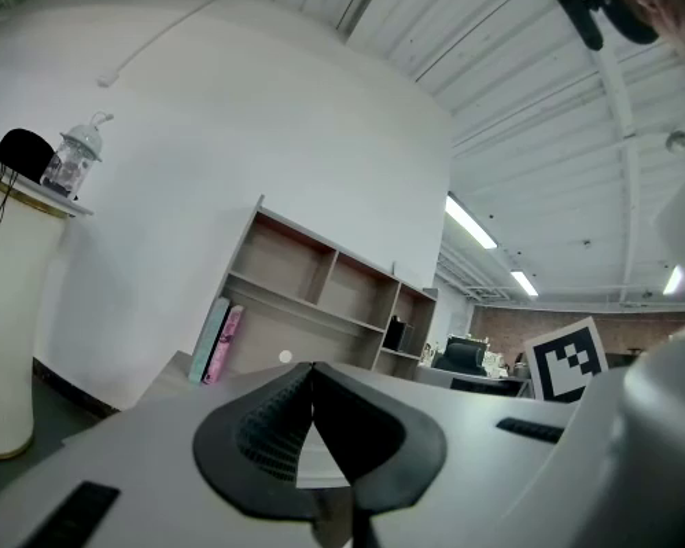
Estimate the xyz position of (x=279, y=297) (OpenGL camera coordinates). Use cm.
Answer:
(-23.0, -8.8, -73.4)

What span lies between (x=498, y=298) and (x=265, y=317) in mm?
6086

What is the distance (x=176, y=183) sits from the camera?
0.569 metres

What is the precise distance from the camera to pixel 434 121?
51.11 inches

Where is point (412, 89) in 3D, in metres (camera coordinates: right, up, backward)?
(0.577, 1.364, -1.229)

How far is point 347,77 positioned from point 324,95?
0.925 ft

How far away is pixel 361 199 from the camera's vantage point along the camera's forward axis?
938 mm

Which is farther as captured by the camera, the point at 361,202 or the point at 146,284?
the point at 361,202

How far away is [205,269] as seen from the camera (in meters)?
0.623

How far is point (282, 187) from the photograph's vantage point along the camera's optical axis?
2.503 feet

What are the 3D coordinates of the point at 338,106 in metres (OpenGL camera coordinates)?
(0.005, 0.875, -0.905)

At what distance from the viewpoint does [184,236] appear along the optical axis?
0.589m

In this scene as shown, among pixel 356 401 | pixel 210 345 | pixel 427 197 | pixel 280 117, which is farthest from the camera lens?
pixel 427 197

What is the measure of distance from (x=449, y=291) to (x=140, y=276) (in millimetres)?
5673

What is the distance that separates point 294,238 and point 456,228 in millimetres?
3162

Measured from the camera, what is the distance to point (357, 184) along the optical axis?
36.63 inches

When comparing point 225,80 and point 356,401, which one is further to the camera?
point 225,80

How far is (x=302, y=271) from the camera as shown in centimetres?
78.9

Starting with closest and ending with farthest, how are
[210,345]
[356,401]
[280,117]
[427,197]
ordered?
1. [356,401]
2. [210,345]
3. [280,117]
4. [427,197]

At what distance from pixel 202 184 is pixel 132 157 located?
0.327 meters

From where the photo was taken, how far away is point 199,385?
0.449 metres

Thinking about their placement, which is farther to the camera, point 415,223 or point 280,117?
point 415,223

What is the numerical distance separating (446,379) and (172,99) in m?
1.222
